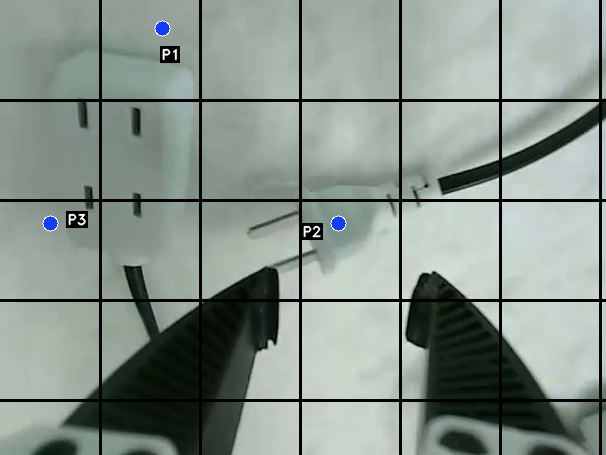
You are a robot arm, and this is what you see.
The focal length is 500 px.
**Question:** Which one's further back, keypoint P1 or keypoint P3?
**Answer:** Seen from the camera, of keypoint P1 and keypoint P3 the further one is keypoint P3.

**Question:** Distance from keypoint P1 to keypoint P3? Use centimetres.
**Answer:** Keypoint P3 and keypoint P1 sit about 6.9 cm from each other.

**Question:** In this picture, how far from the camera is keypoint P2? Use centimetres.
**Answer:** Keypoint P2 sits 14.3 cm from the camera.

